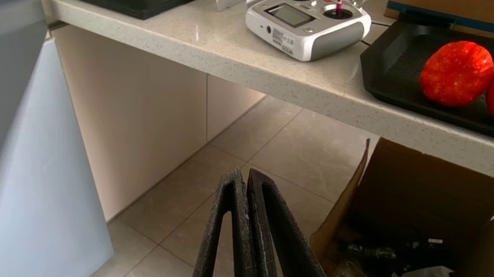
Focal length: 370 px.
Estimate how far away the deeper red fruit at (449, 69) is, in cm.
43.4
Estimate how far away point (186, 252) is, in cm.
132.8
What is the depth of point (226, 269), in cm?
125.7
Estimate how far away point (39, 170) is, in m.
0.857
